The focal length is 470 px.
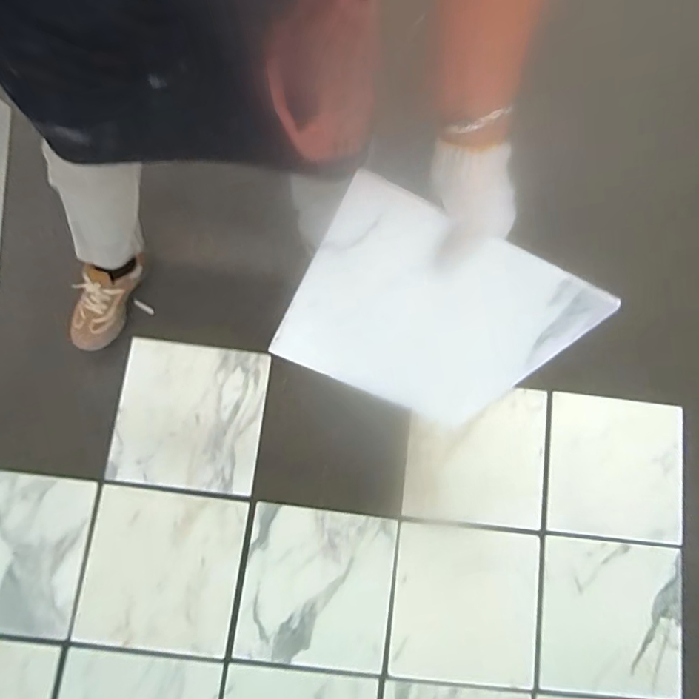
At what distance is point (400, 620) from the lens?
934mm

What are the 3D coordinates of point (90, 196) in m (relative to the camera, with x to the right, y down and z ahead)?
(-0.456, -0.269, 0.826)

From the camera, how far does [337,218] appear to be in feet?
1.543

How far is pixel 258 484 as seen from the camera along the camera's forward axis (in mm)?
1001

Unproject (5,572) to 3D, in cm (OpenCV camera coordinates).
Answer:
(-67.7, 43.9, 92.2)

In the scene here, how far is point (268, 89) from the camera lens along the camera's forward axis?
534mm

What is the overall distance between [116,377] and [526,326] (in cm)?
86.6

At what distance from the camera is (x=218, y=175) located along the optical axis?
3.331 ft

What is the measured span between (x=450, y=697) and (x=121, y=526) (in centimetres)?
73.9

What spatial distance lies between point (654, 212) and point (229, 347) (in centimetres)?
127.9

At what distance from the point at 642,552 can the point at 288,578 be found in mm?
737

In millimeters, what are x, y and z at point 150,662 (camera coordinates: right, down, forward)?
(-384, 604, 905)

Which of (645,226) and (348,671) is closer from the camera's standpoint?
(348,671)

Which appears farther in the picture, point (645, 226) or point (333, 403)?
point (645, 226)

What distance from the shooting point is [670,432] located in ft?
3.374

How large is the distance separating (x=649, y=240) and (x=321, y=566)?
1.238 metres

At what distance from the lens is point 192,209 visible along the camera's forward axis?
104.4 centimetres

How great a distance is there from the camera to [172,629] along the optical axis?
0.921 m

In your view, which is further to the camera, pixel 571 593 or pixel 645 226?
pixel 645 226

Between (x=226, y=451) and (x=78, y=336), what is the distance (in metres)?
0.396

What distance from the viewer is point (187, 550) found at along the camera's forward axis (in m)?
0.960
